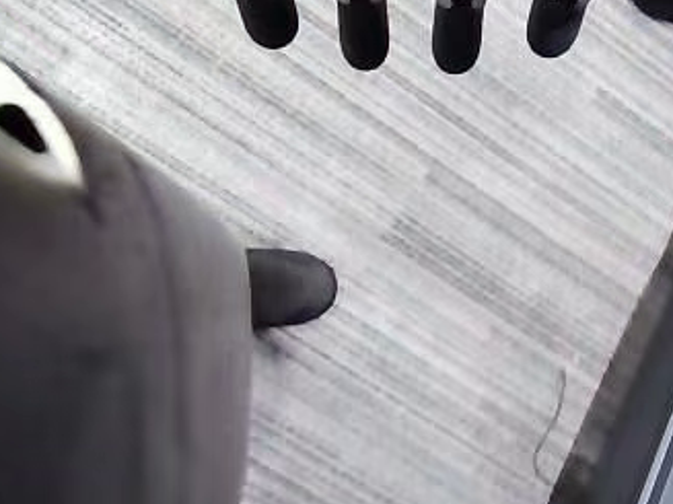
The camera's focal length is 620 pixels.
[INFO] pixel [651, 214]/pixel [632, 468] farther from lens: Pixel [651, 214]
[INFO] pixel [427, 418]–pixel [324, 354] distance: 11.1 cm
[INFO] pixel [427, 418] distance from viewpoint: 57.4 cm
[INFO] pixel [132, 62] depth estimate: 56.7 cm
[INFO] true distance pixel [632, 468] to pixel [538, 231]: 23.3 cm
[INFO] range to pixel [429, 416]: 57.4 cm
[INFO] camera-to-pixel [538, 231] distance: 61.3 cm
[INFO] pixel [324, 354] depth value: 56.6 cm
